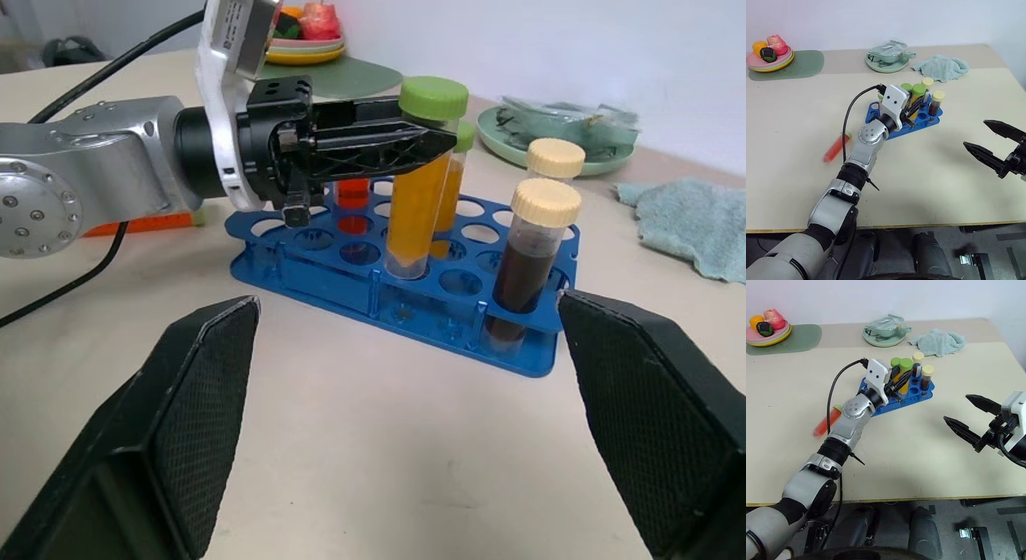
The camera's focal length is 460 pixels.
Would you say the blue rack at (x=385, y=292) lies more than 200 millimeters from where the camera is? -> yes
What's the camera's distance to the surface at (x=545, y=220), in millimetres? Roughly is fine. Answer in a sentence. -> Relative to the camera, the surface at (x=545, y=220) sits at a depth of 229 millimeters.
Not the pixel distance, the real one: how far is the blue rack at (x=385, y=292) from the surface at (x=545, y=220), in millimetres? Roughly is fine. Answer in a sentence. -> From the blue rack at (x=385, y=292) to the surface at (x=545, y=220) it is 113 millimeters.
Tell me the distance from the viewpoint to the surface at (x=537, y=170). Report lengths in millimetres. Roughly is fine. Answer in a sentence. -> From the viewpoint of this photo, the surface at (x=537, y=170) is 279 millimeters away.
